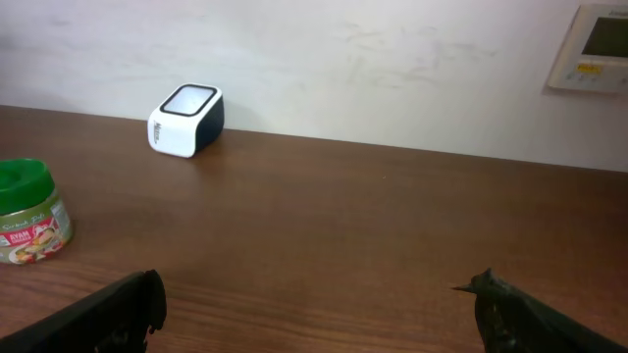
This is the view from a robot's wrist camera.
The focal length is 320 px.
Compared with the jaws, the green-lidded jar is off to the left.
